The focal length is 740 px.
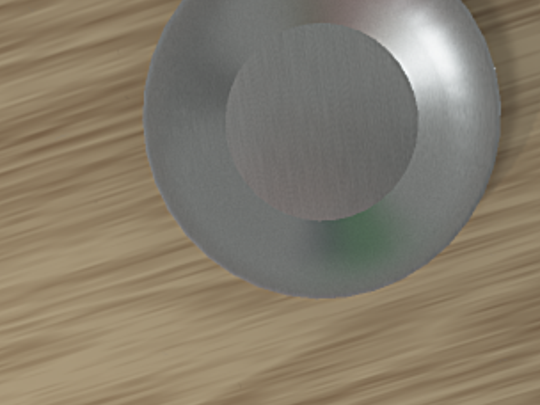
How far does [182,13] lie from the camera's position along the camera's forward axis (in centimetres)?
35.1

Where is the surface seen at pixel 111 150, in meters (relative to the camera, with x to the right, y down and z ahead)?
(-0.078, -0.025, 0.382)

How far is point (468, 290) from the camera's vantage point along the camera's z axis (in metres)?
0.384

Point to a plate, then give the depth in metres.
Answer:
(322, 114), 0.370 metres

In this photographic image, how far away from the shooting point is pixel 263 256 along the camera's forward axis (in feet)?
1.218

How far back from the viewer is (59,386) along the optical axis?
40.3cm

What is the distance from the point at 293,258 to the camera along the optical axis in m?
0.372

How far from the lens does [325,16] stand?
36.2 cm

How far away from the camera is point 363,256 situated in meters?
0.370

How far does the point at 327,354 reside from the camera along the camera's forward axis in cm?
39.3
